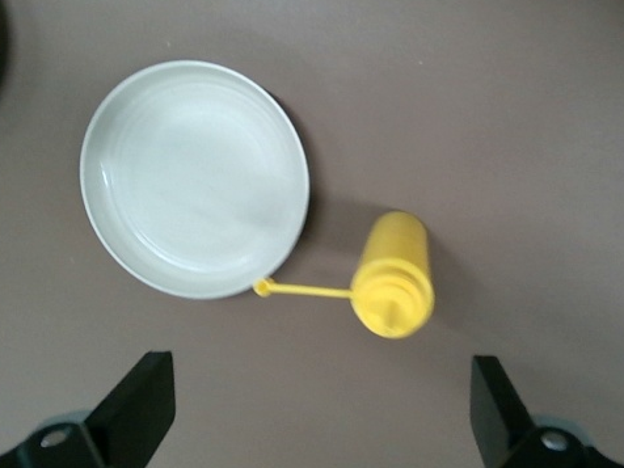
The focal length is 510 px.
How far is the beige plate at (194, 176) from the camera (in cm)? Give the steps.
Actual size: about 20.0 cm
Edges: (140, 71), (248, 287)
Size in pixels = sqrt((248 - 140)^2 + (287 - 71)^2) = 241 px
Distance = focal length * actual size / size in pixels = 510 * 20.0 / 241 = 42.3 cm
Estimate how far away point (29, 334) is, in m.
0.49
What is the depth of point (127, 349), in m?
0.48
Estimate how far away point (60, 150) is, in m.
0.46
